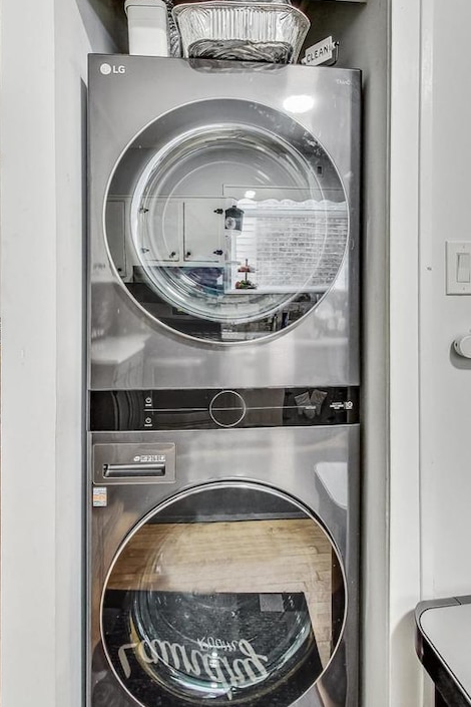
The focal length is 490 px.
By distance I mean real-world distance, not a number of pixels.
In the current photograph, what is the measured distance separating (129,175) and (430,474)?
0.90 m

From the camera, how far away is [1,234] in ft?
3.21

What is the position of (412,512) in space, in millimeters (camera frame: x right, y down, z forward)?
(372, 337, 1020)

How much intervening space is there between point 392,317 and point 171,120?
63 cm

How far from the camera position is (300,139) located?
1114mm

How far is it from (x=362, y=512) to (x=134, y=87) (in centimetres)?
107

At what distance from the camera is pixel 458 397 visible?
1.06m

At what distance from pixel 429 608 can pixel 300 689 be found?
0.37 m

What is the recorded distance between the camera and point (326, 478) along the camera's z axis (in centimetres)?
111

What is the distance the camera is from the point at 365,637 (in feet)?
3.66

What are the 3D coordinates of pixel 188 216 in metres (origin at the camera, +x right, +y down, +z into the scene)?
(-0.10, -0.30, 1.10)

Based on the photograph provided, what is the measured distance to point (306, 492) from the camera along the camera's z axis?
1106 mm

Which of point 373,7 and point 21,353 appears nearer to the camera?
point 21,353

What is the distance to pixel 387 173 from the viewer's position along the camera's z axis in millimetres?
1057

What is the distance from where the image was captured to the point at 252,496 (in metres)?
1.09

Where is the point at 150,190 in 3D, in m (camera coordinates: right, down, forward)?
(-0.19, -0.35, 1.08)

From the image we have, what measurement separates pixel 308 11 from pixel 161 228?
0.84m

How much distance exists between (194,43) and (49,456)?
3.04 feet

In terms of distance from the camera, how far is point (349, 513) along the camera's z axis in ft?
3.69
